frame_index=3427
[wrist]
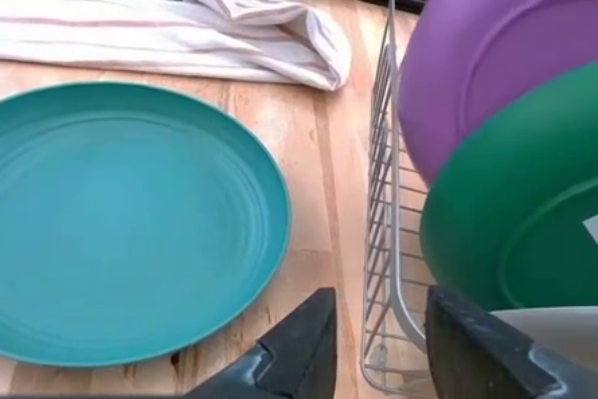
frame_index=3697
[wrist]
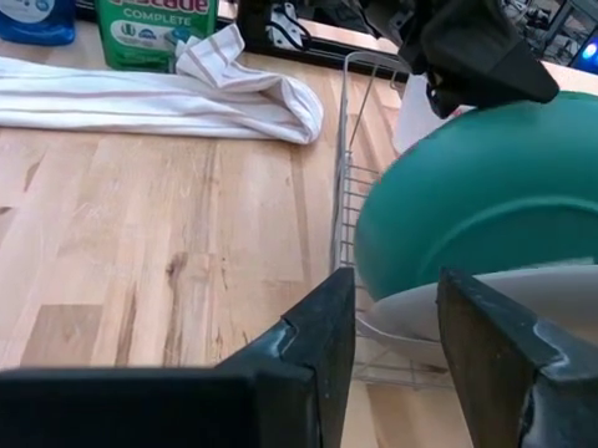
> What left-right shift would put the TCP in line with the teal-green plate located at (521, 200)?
right by 0.087 metres
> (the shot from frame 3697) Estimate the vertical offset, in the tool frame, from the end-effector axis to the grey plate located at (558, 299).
down by 0.039 metres
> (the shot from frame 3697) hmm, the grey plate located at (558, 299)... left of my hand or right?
right
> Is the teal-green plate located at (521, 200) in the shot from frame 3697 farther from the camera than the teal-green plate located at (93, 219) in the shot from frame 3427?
no
